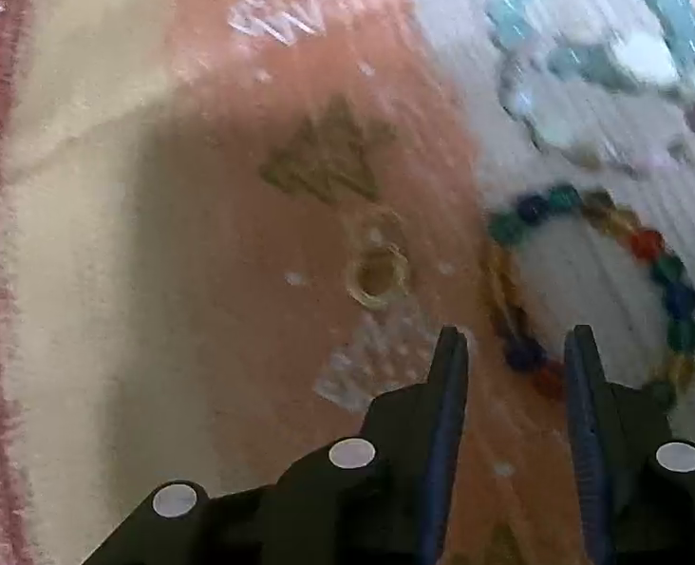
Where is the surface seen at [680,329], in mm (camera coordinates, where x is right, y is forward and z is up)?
(88, 138, -15)

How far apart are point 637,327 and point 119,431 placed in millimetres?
156

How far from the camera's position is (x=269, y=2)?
0.664 ft

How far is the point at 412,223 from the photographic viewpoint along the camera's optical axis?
0.542ft

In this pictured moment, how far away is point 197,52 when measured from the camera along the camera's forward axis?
204 mm

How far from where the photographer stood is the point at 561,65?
0.551 ft

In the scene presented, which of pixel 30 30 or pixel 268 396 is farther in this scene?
pixel 30 30

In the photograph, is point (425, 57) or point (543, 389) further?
point (425, 57)

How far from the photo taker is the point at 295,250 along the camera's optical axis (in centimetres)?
17.2

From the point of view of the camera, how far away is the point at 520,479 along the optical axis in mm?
136

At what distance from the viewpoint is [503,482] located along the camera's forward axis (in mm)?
137

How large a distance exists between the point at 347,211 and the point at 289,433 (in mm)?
66

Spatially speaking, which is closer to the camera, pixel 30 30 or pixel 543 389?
pixel 543 389

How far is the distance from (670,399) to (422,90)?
0.12 meters

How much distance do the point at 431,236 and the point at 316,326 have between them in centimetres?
4.1

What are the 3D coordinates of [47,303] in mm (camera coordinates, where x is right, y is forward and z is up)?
(-109, 190, -11)

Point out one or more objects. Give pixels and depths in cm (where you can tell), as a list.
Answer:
- multicolour bead bracelet (672, 287)
- small gold ring (375, 270)
- white charm (601, 111): 16.1 cm

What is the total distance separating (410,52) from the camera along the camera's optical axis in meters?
0.18
